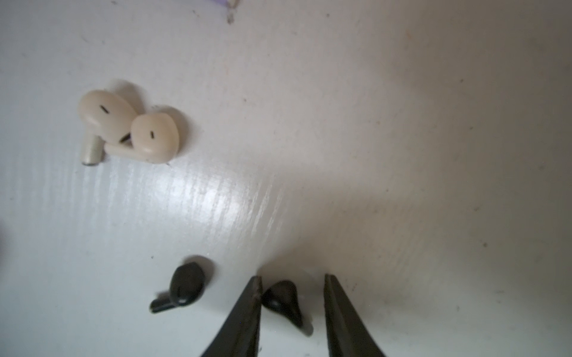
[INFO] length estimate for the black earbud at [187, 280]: 1 in
